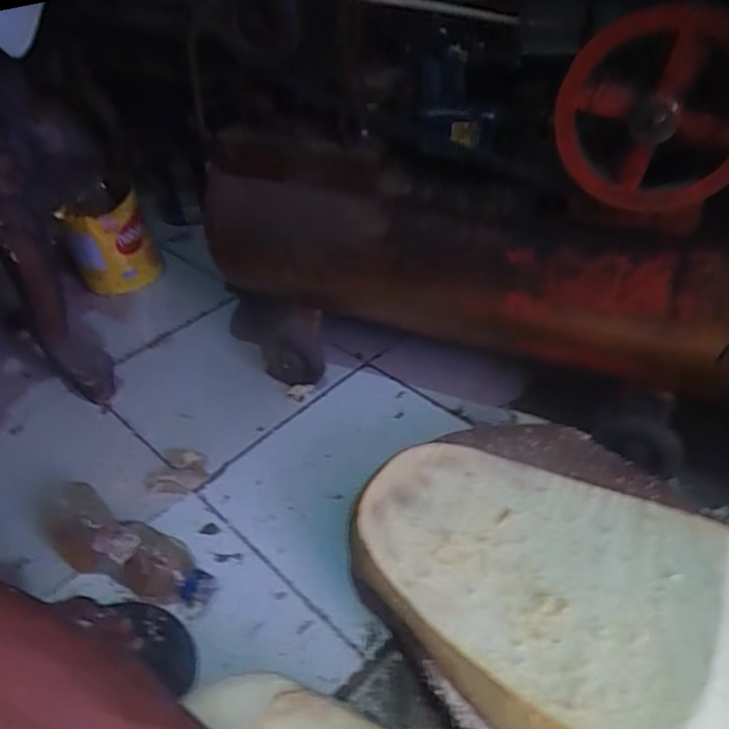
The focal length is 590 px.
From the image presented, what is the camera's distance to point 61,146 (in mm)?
1473

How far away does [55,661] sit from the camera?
0.964 ft

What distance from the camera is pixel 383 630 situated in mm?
558

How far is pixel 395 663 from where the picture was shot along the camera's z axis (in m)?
0.549

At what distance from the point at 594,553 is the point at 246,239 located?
51.7cm

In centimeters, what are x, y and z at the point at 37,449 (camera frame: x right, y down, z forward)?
(-42.3, 11.0, 76.6)

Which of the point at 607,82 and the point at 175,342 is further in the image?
the point at 175,342

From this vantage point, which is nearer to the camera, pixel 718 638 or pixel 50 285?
pixel 718 638

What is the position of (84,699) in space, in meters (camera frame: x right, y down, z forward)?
(-0.139, 0.166, 0.294)

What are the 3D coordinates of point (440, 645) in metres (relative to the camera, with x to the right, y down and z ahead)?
(0.060, 0.221, 0.465)

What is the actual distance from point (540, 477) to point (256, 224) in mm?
432

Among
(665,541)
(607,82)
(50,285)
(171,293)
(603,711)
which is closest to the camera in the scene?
(603,711)

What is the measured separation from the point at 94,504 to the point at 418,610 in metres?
0.363

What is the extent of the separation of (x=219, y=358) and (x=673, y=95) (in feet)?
2.160

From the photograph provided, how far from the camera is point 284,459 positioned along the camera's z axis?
725 mm

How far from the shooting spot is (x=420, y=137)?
0.563 meters

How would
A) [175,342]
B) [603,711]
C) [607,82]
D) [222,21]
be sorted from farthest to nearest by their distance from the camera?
[175,342], [222,21], [607,82], [603,711]

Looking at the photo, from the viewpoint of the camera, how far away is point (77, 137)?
57.18 inches

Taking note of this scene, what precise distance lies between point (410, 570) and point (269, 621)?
16.6 centimetres

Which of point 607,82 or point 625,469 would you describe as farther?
point 625,469

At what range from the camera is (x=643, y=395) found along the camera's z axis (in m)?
0.636

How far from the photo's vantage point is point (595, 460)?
603 mm

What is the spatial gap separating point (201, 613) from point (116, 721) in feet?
0.957
